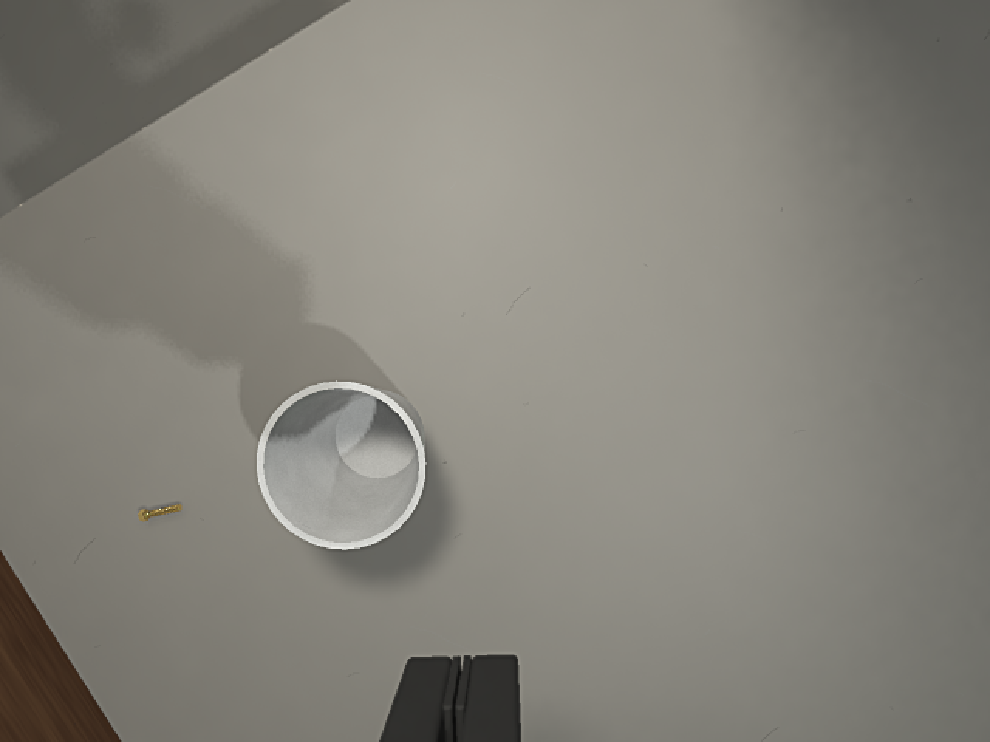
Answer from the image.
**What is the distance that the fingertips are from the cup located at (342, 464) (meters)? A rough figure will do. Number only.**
0.20

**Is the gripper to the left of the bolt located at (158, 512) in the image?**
nope

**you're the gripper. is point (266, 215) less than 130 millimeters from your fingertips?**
nope

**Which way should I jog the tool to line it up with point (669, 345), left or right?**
right

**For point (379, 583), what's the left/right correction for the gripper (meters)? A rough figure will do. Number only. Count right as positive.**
-0.06

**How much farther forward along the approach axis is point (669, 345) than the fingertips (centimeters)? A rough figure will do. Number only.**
19

